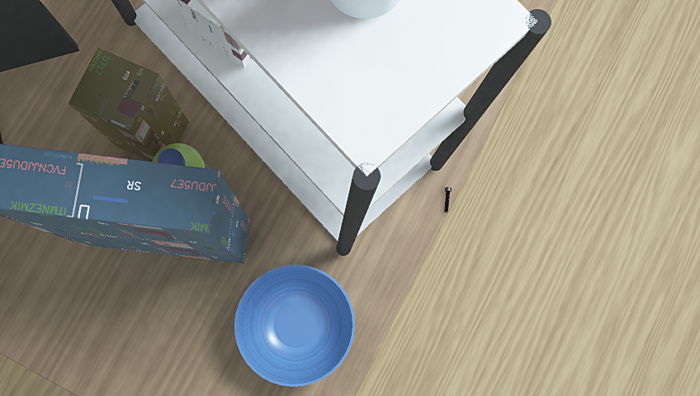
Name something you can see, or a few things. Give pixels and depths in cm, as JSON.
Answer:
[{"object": "box", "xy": [124, 203], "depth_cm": 64.5}, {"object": "bowl", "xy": [294, 325], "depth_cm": 93.5}]

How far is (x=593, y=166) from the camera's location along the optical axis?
1.803 m

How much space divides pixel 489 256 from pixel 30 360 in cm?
112.7

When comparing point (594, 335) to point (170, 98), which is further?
point (594, 335)

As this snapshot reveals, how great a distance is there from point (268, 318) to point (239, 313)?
58 mm

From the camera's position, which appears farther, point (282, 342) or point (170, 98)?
point (282, 342)

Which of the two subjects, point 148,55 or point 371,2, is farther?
point 148,55

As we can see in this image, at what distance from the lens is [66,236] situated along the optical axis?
843 mm

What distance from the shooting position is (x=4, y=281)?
93.3cm

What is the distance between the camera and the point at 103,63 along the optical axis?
0.793m

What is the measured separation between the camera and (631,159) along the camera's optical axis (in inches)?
71.28

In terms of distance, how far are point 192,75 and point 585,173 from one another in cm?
115.8

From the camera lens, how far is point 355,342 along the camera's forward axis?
3.080 ft

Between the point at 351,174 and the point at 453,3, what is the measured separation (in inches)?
9.88

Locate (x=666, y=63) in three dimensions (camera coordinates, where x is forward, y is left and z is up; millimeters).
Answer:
(1862, -830, 352)

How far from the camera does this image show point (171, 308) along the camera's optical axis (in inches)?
36.86

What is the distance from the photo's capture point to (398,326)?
171.0 centimetres

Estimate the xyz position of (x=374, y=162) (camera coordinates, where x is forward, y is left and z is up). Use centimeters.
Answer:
(50.2, -1.7, 2.5)
